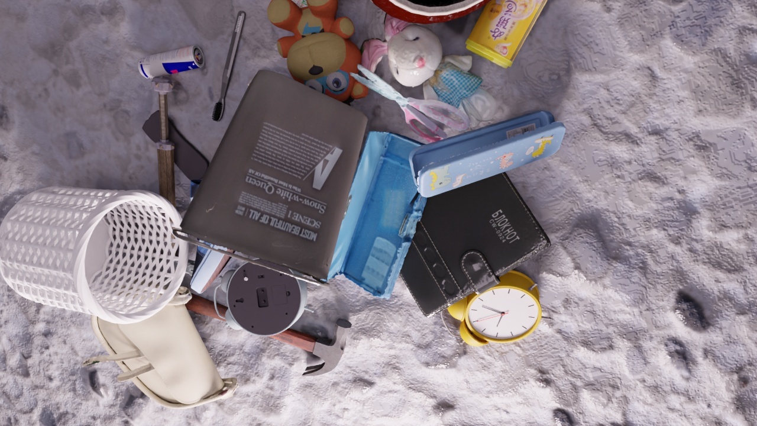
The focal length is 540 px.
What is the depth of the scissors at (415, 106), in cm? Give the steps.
Edges: (350, 73), (468, 126)
Real size across the line of sight ~ 17.0 cm
Size in the image = sqrt((468 - 350)**2 + (126 - 73)**2) = 129 px
Distance from the camera = focal length * real size / size in the image = 540 * 17.0 / 129 = 71.2 cm
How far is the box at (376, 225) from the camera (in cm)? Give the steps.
Edges: (405, 137), (360, 287)
Real size across the line of sight ~ 21.7 cm
Size in the image = sqrt((405 - 360)**2 + (287 - 137)**2) = 157 px
Distance from the camera = focal length * real size / size in the image = 540 * 21.7 / 157 = 74.6 cm
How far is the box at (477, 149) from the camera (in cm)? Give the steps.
Edges: (412, 176), (564, 125)
Real size across the line of sight ~ 21.0 cm
Size in the image = sqrt((564 - 412)**2 + (176 - 125)**2) = 160 px
Distance from the camera = focal length * real size / size in the image = 540 * 21.0 / 160 = 70.9 cm
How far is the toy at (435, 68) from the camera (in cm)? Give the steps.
Edges: (365, 41), (495, 112)
Real size across the line of sight ~ 19.5 cm
Size in the image = sqrt((495 - 365)**2 + (112 - 41)**2) = 148 px
Distance from the camera = focal length * real size / size in the image = 540 * 19.5 / 148 = 71.1 cm
